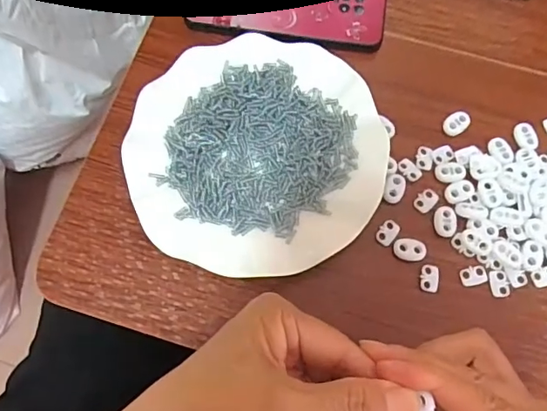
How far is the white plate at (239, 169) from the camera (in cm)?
37.2
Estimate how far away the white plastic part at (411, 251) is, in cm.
35.9
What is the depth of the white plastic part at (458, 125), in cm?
39.4
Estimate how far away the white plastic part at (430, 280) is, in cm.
35.2
